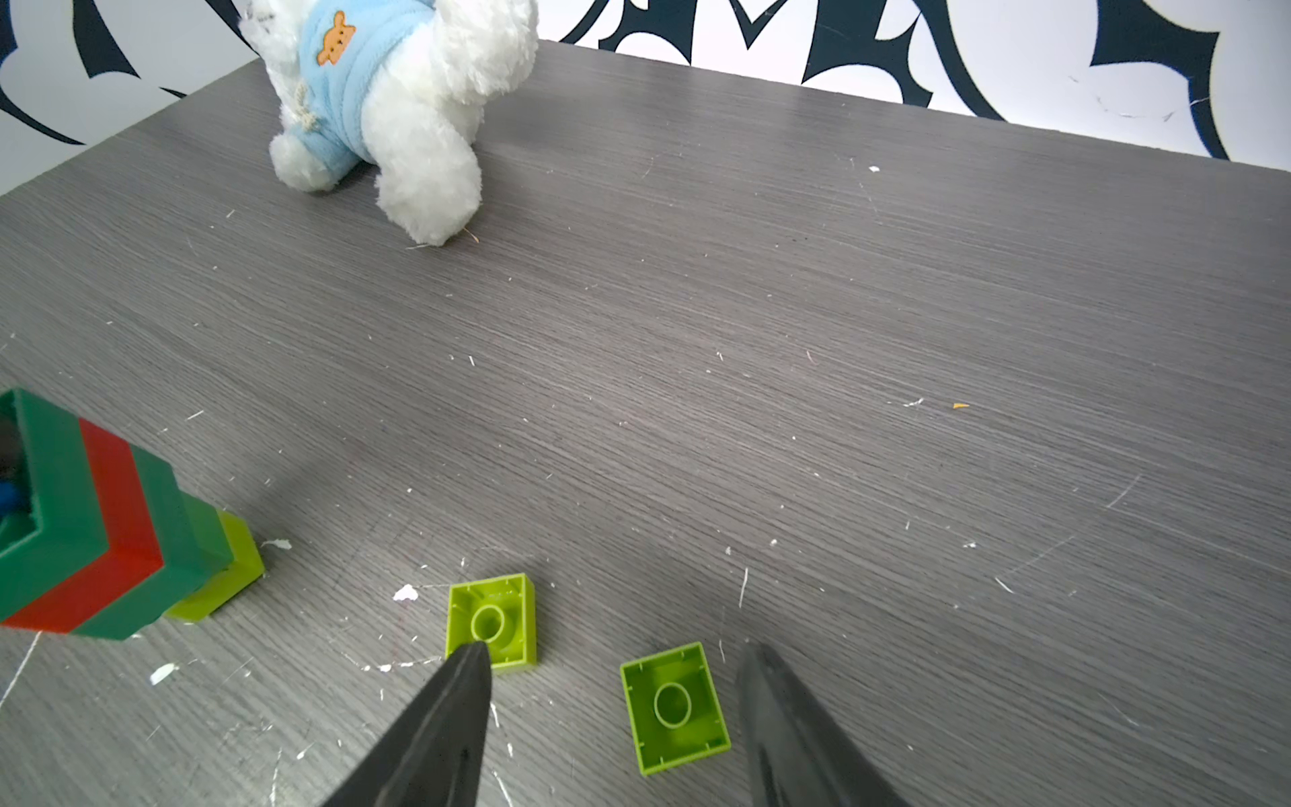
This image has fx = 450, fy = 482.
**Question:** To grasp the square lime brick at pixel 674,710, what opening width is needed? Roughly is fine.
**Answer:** Roughly 0.03 metres.

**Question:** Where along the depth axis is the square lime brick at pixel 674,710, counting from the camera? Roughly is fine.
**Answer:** Roughly 0.16 metres.

